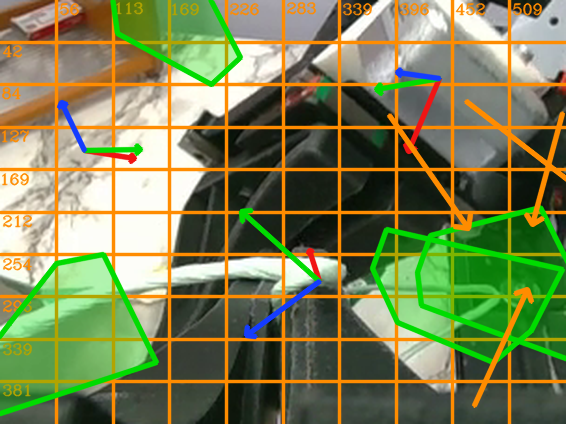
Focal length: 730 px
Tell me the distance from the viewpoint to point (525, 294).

about 0.532 metres

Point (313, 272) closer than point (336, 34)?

yep

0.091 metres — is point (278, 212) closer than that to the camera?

nope

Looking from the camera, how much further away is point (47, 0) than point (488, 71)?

about 0.643 metres

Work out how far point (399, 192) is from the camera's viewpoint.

about 0.216 metres

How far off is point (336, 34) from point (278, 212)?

about 0.070 metres

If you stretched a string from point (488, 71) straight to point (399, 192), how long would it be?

about 0.061 metres

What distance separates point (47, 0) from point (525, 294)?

about 0.593 metres

